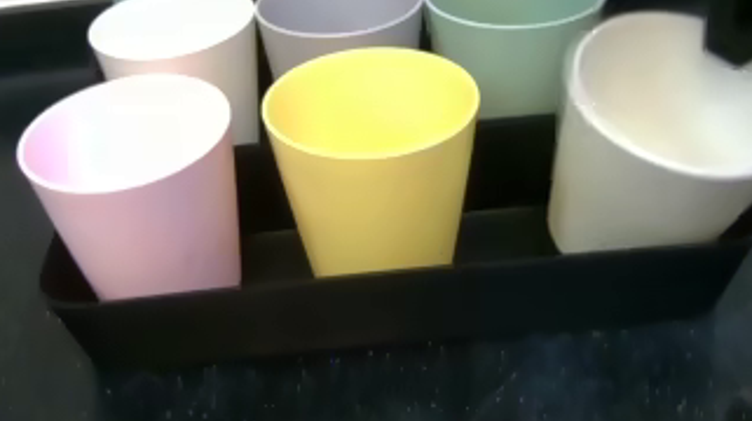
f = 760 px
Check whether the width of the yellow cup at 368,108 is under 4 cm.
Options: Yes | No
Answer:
No
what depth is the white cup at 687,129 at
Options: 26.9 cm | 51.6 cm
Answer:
26.9 cm
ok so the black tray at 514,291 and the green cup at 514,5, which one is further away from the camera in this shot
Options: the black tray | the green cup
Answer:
the green cup
